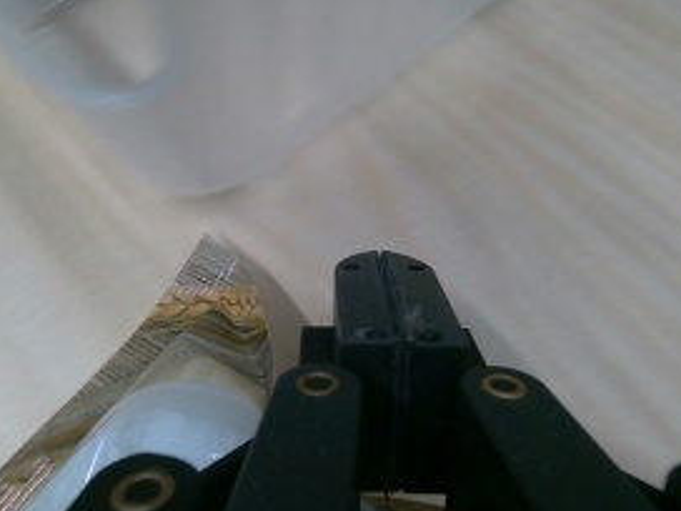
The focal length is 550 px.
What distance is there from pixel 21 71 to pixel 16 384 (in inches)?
3.51

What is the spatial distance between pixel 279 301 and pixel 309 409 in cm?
5.3

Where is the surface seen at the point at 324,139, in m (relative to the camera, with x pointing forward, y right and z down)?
(0.146, -0.005, -0.031)

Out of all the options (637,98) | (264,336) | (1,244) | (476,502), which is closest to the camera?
(476,502)

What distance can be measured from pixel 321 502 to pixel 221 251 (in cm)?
9.0

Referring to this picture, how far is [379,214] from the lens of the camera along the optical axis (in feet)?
0.455

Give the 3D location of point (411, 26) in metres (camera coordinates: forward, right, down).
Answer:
(0.159, 0.021, -0.067)

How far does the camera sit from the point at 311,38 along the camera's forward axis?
0.157m

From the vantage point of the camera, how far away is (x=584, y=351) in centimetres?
12.7

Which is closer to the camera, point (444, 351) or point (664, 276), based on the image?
point (444, 351)

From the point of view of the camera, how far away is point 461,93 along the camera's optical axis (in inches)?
6.00

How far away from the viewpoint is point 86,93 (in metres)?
0.149

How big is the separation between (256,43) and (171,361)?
0.320ft

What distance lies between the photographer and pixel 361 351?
0.076 m

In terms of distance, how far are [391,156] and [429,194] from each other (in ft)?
0.047

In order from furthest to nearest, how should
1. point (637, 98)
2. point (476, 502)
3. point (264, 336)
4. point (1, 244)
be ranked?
1. point (637, 98)
2. point (1, 244)
3. point (264, 336)
4. point (476, 502)

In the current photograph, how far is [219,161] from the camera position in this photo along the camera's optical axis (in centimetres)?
14.1

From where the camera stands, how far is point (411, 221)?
138mm

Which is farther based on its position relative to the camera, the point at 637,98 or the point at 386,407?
the point at 637,98

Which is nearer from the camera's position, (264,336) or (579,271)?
(264,336)

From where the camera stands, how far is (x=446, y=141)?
14.7 cm

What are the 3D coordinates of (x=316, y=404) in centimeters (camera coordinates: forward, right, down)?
(6.7, -0.3, 1.8)

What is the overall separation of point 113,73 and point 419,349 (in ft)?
0.406
